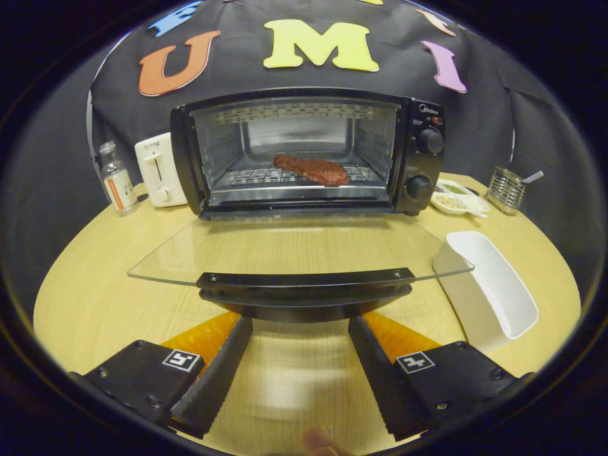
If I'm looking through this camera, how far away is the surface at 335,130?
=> 0.394 meters
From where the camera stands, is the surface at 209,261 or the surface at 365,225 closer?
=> the surface at 209,261
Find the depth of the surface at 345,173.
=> 0.251 meters
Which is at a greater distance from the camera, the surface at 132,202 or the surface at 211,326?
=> the surface at 132,202
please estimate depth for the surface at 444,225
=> 0.268 meters
